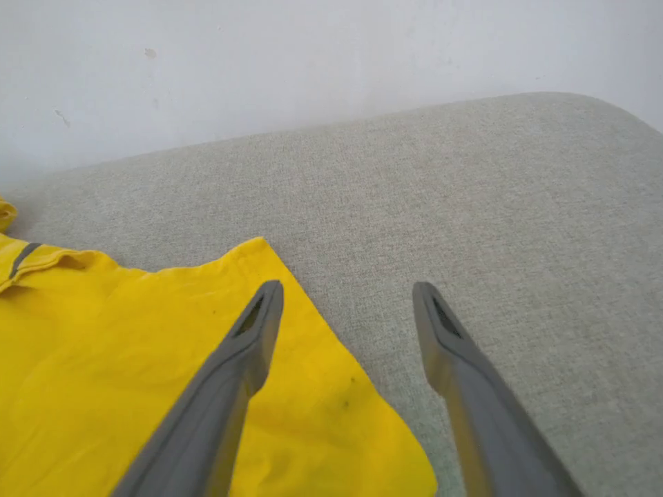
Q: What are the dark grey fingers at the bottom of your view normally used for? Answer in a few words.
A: Gripping and holding objects
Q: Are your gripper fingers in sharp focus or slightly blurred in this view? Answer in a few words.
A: Slightly blurred
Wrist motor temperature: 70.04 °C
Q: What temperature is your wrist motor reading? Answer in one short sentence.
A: My wrist motor is reading 70.04 °C.
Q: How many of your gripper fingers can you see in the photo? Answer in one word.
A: Two
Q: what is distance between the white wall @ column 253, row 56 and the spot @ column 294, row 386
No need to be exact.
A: Just about 33 centimetres.
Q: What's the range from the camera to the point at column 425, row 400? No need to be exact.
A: Close to 12 centimetres.
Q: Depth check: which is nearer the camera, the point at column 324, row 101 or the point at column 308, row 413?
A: That's the point at column 308, row 413.
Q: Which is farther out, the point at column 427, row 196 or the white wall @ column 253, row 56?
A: The white wall @ column 253, row 56 is deeper.
